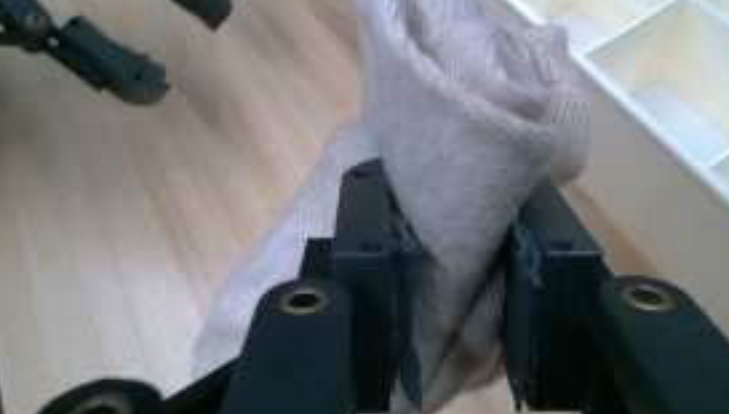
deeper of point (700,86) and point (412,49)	point (700,86)
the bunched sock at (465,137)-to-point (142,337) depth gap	6 in
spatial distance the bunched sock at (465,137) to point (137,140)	10 in
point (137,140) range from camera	11 in
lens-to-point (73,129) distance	12 in
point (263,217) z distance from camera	10 in
